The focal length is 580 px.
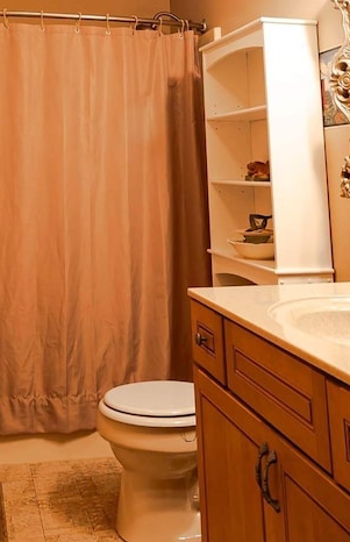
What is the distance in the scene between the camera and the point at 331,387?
0.99 metres

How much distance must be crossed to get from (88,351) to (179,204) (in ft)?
2.61

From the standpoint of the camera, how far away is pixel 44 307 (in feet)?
8.31

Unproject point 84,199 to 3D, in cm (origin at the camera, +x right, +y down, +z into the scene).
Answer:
(-41, -32, 256)

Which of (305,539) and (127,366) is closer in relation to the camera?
(305,539)

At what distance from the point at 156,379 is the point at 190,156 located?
1.04 m

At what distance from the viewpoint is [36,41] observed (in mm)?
2429

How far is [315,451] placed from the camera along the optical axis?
1.04 m

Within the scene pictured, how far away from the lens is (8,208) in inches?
96.5

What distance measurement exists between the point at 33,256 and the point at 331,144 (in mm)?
1304

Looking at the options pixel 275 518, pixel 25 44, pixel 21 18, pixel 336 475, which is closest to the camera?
pixel 336 475

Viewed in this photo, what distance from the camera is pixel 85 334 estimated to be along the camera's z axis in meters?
2.60

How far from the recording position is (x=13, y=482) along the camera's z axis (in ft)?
7.96

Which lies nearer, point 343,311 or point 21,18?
point 343,311

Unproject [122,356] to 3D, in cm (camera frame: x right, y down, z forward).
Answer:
(-24, 38, 267)

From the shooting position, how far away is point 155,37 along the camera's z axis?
8.61 ft

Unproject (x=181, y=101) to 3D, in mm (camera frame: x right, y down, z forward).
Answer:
(33, -802, 2686)

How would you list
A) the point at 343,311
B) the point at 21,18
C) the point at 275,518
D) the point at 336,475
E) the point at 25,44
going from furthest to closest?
1. the point at 21,18
2. the point at 25,44
3. the point at 343,311
4. the point at 275,518
5. the point at 336,475

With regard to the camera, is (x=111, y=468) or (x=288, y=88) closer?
(x=288, y=88)

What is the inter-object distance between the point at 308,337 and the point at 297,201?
917 millimetres

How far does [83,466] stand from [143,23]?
2.06 m

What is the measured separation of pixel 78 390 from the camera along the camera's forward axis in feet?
8.58

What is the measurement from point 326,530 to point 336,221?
44.8 inches
